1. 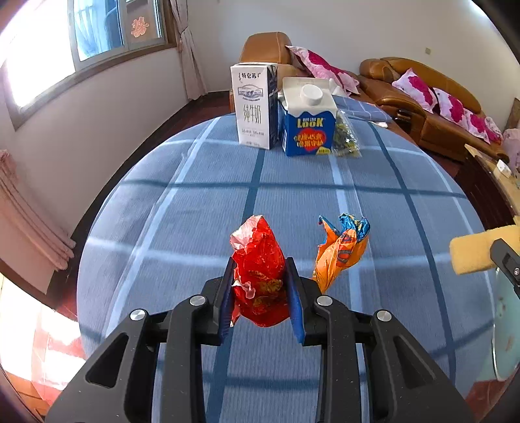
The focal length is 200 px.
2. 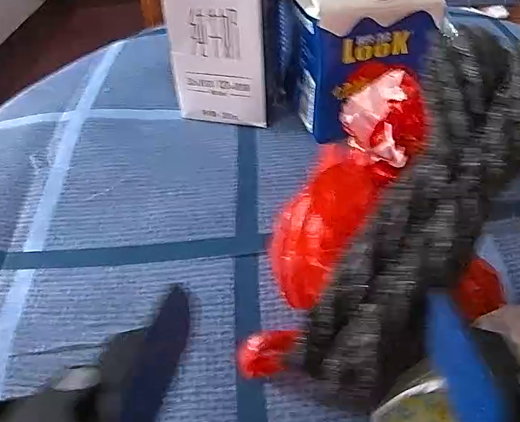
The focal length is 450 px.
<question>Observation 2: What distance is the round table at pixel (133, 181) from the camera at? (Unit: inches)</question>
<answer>8.8</answer>
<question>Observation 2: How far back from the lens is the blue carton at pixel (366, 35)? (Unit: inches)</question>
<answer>7.9</answer>
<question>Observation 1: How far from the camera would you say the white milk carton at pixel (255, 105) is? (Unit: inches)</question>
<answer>9.7</answer>
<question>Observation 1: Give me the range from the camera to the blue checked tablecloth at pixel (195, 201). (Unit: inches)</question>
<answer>9.0</answer>
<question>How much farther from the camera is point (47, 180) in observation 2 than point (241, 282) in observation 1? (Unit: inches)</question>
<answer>5.4</answer>
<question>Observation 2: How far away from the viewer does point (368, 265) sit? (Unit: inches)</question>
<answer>3.9</answer>
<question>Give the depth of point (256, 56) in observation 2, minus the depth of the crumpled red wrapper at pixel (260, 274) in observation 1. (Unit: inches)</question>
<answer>5.0</answer>
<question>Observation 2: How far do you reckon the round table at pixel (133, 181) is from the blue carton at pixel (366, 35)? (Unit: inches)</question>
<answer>5.4</answer>
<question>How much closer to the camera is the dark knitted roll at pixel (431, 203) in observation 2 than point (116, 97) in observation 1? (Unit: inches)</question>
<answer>36.0</answer>
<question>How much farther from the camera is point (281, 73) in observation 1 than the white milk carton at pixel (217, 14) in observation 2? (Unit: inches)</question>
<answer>25.3</answer>
